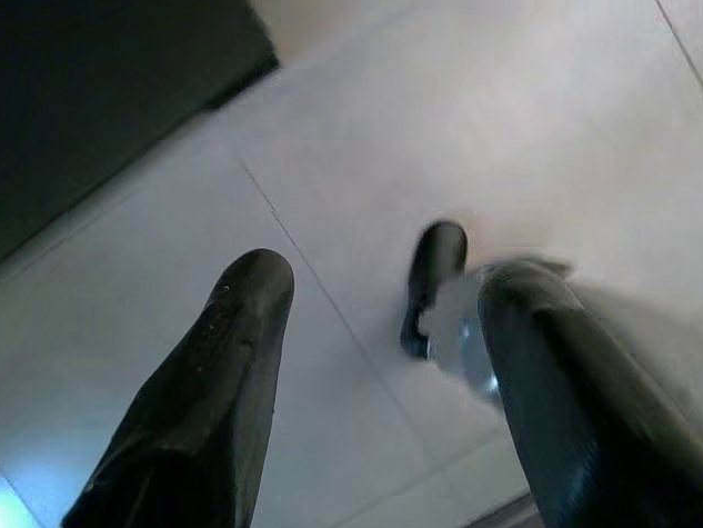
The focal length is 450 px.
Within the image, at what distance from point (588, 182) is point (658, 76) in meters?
0.156

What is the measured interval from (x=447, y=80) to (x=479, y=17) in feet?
0.281

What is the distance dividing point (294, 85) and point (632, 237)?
0.485 m

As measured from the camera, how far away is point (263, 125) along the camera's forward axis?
59.3 centimetres

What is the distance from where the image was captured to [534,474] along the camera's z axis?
0.261 ft

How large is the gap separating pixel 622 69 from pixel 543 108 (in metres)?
0.109

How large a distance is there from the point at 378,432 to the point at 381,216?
308 mm

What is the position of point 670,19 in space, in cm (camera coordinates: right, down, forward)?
(39.8, -30.5, 56.0)

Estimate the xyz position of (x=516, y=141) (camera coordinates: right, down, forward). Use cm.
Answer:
(21.3, -15.8, 58.0)

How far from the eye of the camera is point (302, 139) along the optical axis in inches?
23.38

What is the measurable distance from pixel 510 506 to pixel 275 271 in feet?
2.337

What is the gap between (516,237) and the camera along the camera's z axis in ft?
1.955

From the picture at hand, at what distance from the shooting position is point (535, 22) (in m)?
0.561

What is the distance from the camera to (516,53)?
22.30 inches

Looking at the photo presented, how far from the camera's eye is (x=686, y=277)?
59.7 centimetres

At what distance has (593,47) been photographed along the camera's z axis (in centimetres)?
56.4

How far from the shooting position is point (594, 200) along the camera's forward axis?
587mm

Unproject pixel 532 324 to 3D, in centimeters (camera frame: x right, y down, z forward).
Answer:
(3.0, 1.0, 7.6)
